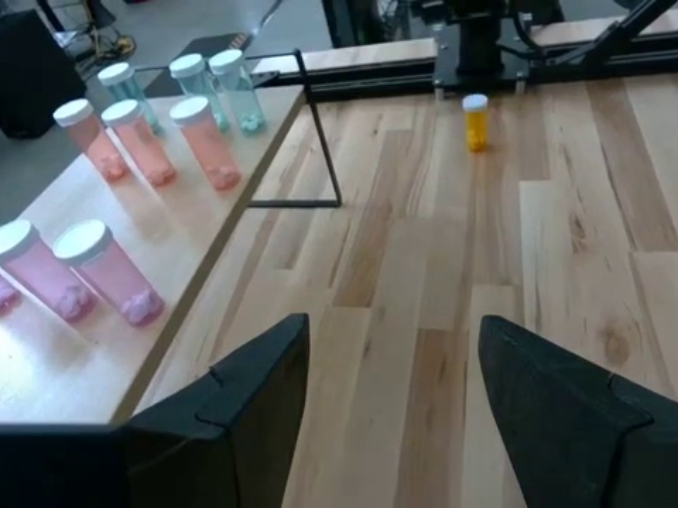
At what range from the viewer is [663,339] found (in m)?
0.33

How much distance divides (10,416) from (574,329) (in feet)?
1.21

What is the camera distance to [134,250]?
0.30 metres

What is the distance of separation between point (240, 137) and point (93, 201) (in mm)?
121

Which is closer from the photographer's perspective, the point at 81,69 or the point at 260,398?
the point at 260,398

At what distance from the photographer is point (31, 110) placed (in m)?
2.95

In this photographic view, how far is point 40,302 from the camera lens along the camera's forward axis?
0.29m

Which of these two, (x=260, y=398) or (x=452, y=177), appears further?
(x=452, y=177)

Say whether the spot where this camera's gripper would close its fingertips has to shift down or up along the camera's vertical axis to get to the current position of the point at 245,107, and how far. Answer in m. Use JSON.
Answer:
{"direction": "up", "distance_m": 0.135}

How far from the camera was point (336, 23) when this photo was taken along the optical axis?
182.3 centimetres

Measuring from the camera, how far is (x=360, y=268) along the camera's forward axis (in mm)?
448

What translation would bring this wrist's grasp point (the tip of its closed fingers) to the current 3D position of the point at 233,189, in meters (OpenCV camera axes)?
(-0.089, -0.065, 0.219)

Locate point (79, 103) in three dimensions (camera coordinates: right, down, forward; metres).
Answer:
(-0.190, -0.111, 0.345)

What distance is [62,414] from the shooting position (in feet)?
0.75

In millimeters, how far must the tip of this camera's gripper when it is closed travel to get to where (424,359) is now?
270

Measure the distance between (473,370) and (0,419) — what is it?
0.972 ft

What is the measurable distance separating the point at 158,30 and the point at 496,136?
409.5 cm

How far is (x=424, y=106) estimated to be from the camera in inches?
24.50

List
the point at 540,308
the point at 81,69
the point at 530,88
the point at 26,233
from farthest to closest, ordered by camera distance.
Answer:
the point at 81,69, the point at 530,88, the point at 540,308, the point at 26,233

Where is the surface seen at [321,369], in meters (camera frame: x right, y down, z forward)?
(-0.014, 0.096, 0.383)

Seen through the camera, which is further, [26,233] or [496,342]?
[26,233]

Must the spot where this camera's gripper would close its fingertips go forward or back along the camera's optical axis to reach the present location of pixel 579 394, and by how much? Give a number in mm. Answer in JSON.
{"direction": "back", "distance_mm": 42}

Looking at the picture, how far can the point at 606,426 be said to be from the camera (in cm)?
6.0

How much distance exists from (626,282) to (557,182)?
139 millimetres

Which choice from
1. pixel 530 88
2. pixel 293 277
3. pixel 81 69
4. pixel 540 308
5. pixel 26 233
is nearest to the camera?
pixel 26 233

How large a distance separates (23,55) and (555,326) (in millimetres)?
3563

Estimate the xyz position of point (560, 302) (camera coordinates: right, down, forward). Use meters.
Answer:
(0.184, 0.040, 0.369)
